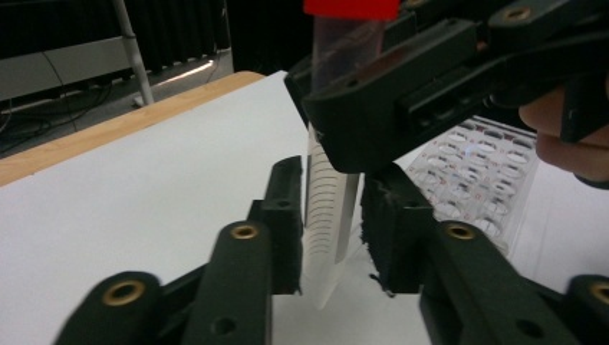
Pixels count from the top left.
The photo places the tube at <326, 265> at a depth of 12 centimetres.
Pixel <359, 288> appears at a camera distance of 23 centimetres.
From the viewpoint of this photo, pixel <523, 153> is 26 centimetres away.
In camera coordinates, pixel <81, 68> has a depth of 147 centimetres.
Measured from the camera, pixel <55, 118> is 165 centimetres away.
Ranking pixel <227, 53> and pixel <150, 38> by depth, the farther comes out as pixel <227, 53>.
